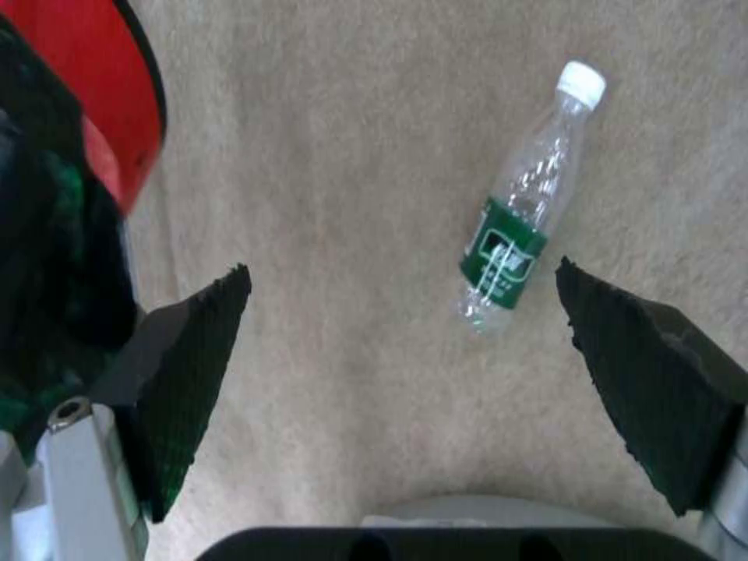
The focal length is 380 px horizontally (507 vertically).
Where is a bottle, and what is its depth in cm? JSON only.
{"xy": [526, 205], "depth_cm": 31.0}
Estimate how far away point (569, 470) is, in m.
0.38
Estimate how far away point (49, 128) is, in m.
0.17
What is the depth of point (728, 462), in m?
0.07
